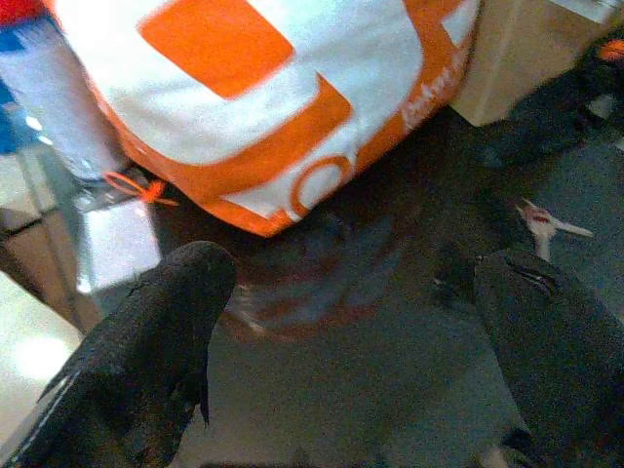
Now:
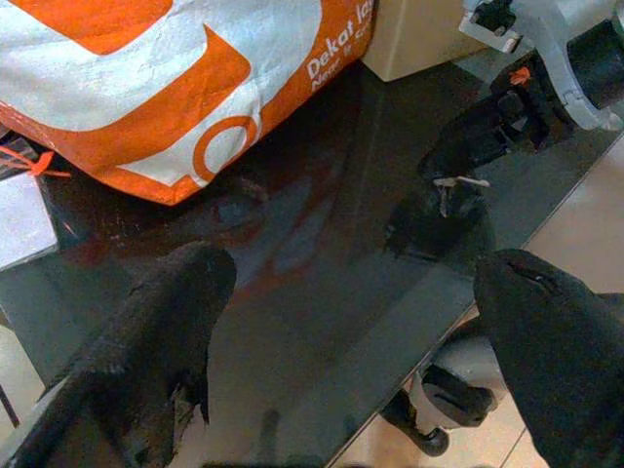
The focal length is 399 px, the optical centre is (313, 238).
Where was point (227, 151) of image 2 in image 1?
[322, 188]
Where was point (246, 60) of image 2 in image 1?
[349, 104]
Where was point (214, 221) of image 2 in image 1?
[301, 255]
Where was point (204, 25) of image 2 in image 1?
[317, 73]
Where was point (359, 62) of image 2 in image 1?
[449, 108]
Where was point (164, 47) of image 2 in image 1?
[281, 92]
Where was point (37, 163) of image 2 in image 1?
[149, 191]
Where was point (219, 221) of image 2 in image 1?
[305, 255]
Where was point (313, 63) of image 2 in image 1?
[408, 108]
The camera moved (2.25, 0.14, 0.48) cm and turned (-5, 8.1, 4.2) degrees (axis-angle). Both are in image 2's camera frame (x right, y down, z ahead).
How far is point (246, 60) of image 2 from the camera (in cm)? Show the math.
In image 1: (349, 104)
Lens distortion: small
Corrected for the turn = (349, 104) rotated by (5, -8.1, -4.2) degrees = (281, 64)
Parallax in x = 281 - 246 = 35 px
Pixels from centre = 281 - 313 = -32 px
Depth = (focal length * move right - pixels from centre * move ahead) / parallax = (399 * 2.25 - (-32) * 0.48) / 35 = (897.75 - (-15.36)) / 35 = 913.11 / 35 = 26.1 cm
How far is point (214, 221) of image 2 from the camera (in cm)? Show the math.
In image 1: (301, 255)
Lens distortion: small
Corrected for the turn = (301, 255) rotated by (5, -8.1, -4.2) degrees = (244, 223)
Parallax in x = 244 - 214 = 30 px
Pixels from centre = 244 - 313 = -69 px
Depth = (focal length * move right - pixels from centre * move ahead) / parallax = (399 * 2.25 - (-69) * 0.48) / 30 = (897.75 - (-33.12)) / 30 = 930.87 / 30 = 31.0 cm
